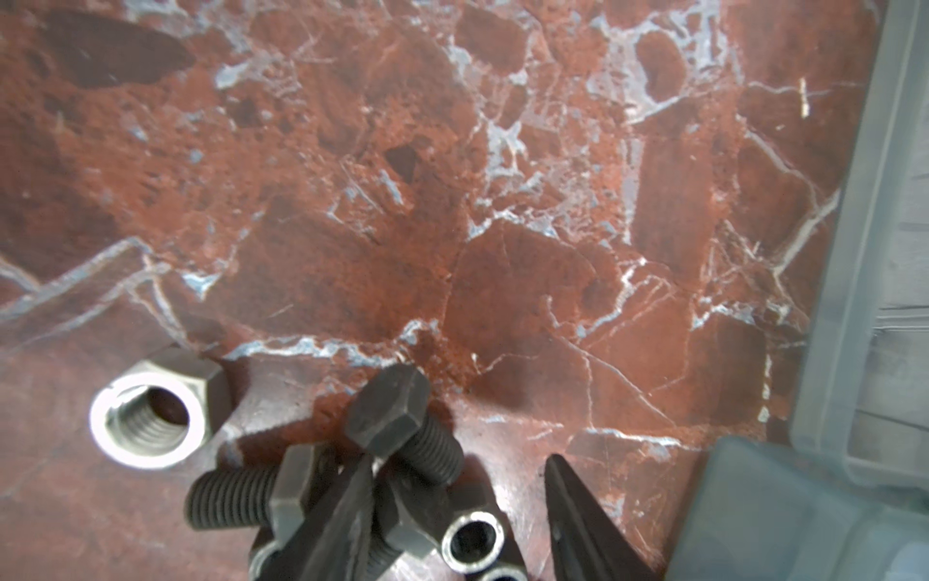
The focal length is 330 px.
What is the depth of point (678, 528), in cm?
13.4
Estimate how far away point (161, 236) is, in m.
0.081
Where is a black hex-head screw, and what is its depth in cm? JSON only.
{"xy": [392, 426], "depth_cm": 7.9}
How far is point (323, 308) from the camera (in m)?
0.092
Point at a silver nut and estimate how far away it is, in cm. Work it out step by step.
Location: (146, 442)
Endpoints: (130, 368), (193, 451)
Span in pixels = √((193 - 130)² + (451 - 368)²) = 104 px
Physical span ≈ 2.3 cm
Depth = focal length · physical span / span in pixels = 330 · 2.3 / 104 = 7.3 cm
